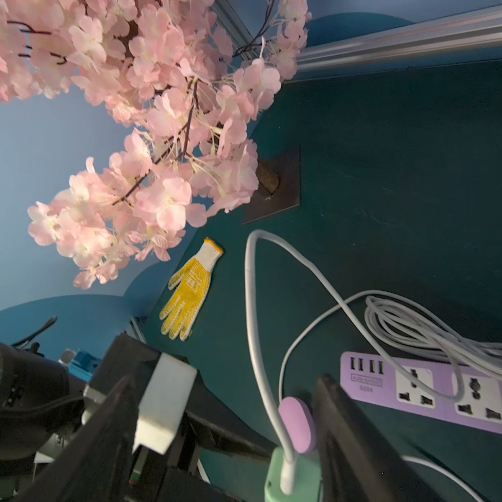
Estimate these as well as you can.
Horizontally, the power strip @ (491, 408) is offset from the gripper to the right.
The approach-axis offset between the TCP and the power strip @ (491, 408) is 10.2 centimetres.
